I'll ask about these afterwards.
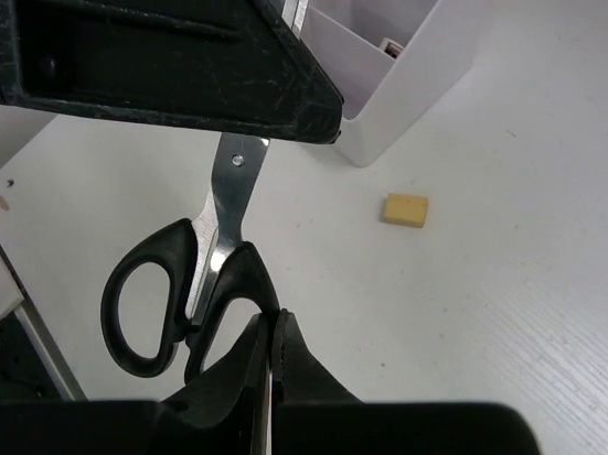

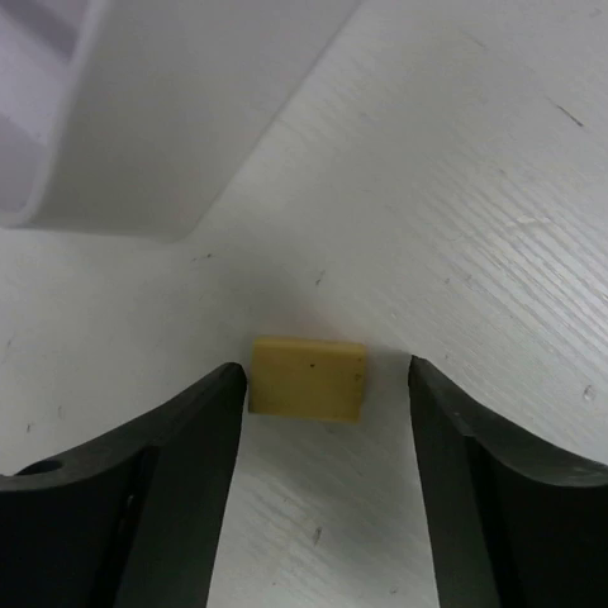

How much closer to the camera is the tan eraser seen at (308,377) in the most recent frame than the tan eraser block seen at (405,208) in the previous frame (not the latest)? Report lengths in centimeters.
21 centimetres.
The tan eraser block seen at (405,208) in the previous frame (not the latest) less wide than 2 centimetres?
No.
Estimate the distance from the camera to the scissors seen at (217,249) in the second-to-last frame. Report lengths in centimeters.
14 centimetres.
